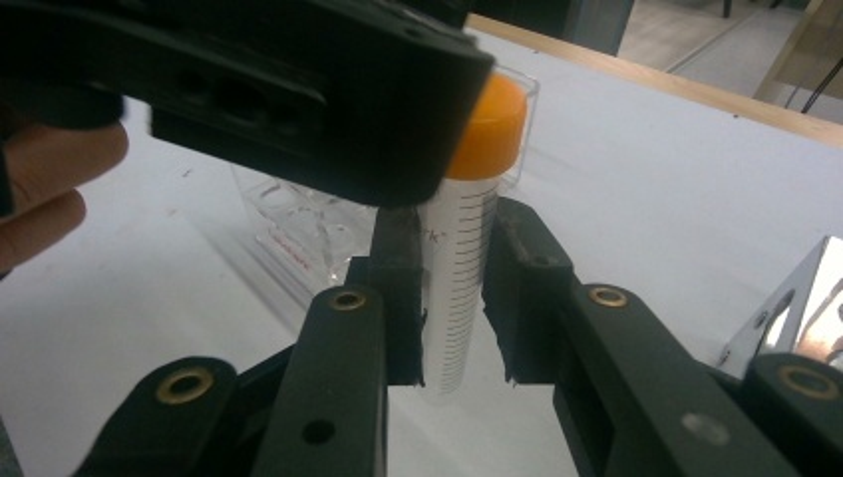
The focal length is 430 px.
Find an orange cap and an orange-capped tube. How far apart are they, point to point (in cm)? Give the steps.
Orange cap: at (490, 144), depth ≈ 6.5 cm
Orange-capped tube: at (458, 213), depth ≈ 7.9 cm
Gap in the image plane ≈ 1.0 cm
Depth gap = 7.9 − 6.5 = 1.4 cm
Distance = √(gap in the image plane² + depth gap²) = √(1.0² + 1.4²) = 1.7 cm
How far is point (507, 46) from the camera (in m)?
0.470
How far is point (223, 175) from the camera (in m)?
0.296
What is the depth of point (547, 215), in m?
0.272
